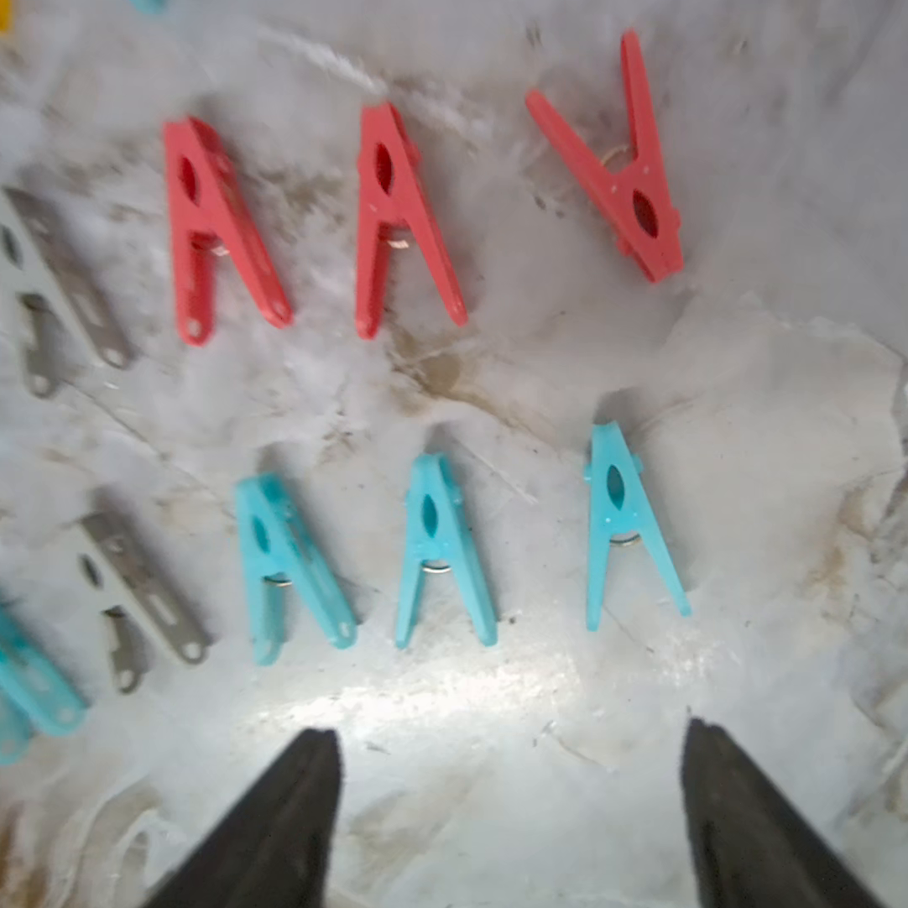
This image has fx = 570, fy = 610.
Prompt: Fingertips: closer than 3.9 centimeters to the end teal clothespin located at [623, 526]? Reply YES or NO.
Response: NO

